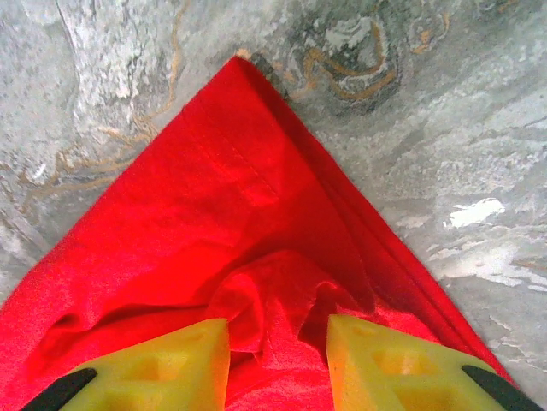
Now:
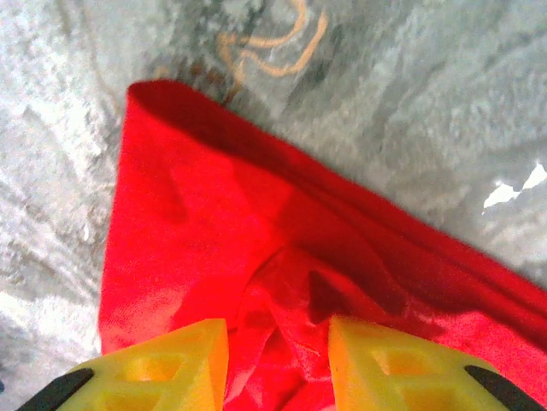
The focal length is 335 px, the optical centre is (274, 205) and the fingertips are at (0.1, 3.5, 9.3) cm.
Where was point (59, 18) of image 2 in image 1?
out of view
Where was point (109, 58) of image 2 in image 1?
[197, 22]
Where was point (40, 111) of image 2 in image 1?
[75, 32]
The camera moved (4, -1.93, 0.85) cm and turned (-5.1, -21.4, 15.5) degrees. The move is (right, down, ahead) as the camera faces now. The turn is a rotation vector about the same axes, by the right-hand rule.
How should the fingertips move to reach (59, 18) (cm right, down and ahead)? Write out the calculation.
Same point in image 1: out of view, so can't triangulate
Depth ~ 8.1 cm
Right of the camera = (x - centre x) * depth / focal length = (59 - 274) * 8.1 / 335 = -5.2 cm
Down from the camera = (y - centre y) * depth / focal length = (18 - 205) * 8.1 / 335 = -4.5 cm
Offset = (right, down, depth) - fingertips = (-5.2, -4.5, 8.1) - (0.1, 3.5, 9.3) = (-5.3, -8.0, -1.2) cm
Between the fingers? no
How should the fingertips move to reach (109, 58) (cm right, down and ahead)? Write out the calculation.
Same point in image 1: (197, 22)
Lens distortion: small
Without the rotation = (197, 22) rotated by (5.1, 21.4, -15.5) degrees = (271, 1)
Disparity in x = 271 - 109 = 162 px
Pixels from centre = 271 - 274 = -3 px
Depth = (focal length * move right - pixels from centre * move ahead) / disparity = (335 * 4 - (-3) * 0.85) / 162 = (1340 - (-2.55)) / 162 = 1342.55 / 162 = 8.3 cm
Right of the camera = (x - centre x) * depth / focal length = (109 - 274) * 8.3 / 335 = -4.1 cm
Down from the camera = (y - centre y) * depth / focal length = (58 - 205) * 8.3 / 335 = -3.6 cm
Offset = (right, down, depth) - fingertips = (-4.1, -3.6, 8.3) - (0.1, 3.5, 9.3) = (-4.2, -7.1, -1.0) cm
Between the fingers? no
